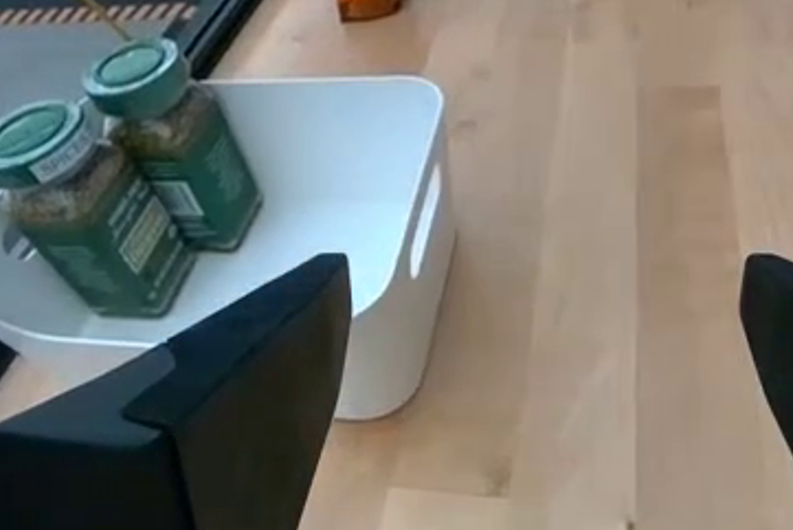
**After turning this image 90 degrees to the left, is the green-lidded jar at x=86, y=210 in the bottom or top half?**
Bottom

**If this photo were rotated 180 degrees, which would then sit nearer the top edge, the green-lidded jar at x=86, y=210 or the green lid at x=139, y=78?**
The green-lidded jar

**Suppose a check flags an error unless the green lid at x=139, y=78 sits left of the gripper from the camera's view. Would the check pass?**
Yes

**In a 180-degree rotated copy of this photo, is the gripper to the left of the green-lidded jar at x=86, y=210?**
Yes

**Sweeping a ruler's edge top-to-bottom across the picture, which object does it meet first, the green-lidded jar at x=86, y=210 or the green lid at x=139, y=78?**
The green lid

